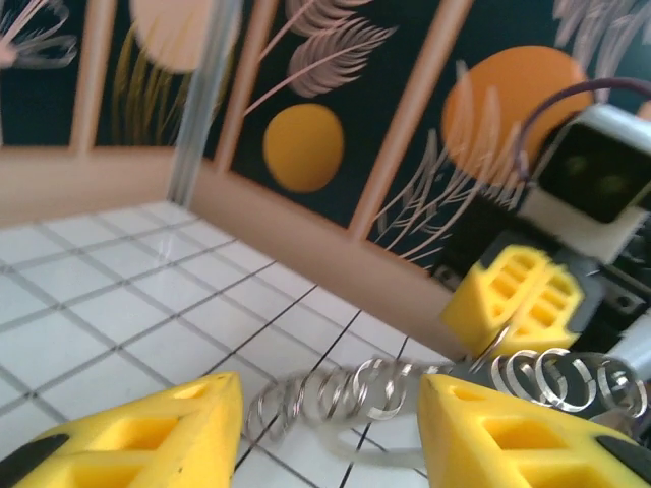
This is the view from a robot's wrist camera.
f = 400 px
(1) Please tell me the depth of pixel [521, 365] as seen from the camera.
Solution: That's 0.157 meters.
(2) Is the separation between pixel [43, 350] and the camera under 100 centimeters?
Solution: yes
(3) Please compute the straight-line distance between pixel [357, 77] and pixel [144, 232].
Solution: approx 0.491 meters
